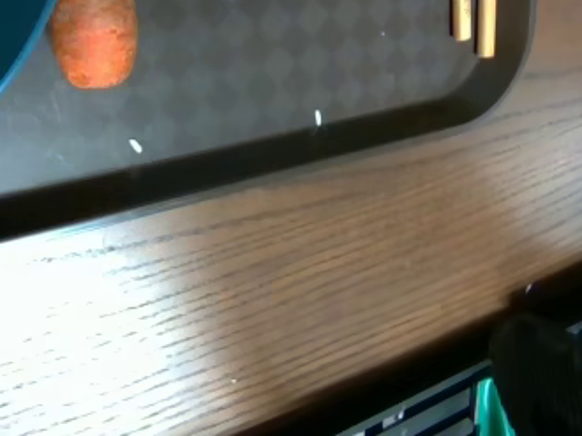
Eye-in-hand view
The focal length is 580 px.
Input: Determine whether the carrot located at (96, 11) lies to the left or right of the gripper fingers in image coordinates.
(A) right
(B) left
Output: (B) left
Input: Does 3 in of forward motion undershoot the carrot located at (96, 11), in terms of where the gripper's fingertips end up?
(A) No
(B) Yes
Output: (B) Yes
